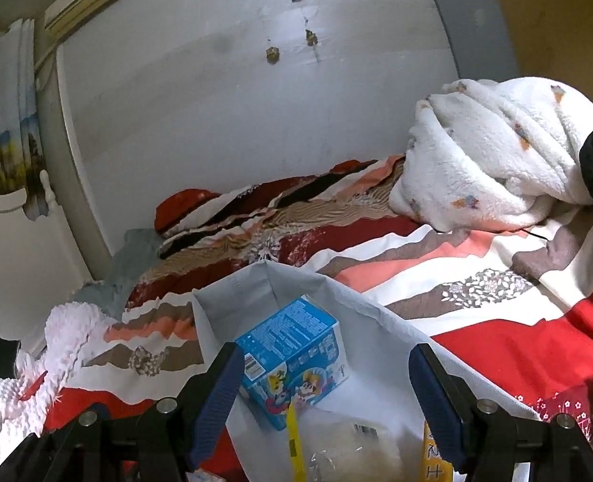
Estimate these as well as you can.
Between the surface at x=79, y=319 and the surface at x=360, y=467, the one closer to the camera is the surface at x=360, y=467.
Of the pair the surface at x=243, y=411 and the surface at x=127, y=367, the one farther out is the surface at x=127, y=367.
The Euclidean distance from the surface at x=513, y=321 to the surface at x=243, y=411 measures 28.6 cm.
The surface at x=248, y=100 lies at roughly 109.7 cm from the camera.
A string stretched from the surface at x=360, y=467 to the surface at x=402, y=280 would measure 27.6 cm.
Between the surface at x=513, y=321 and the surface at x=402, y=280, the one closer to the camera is the surface at x=513, y=321.
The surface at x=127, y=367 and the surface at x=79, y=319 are 31.1 cm apart.
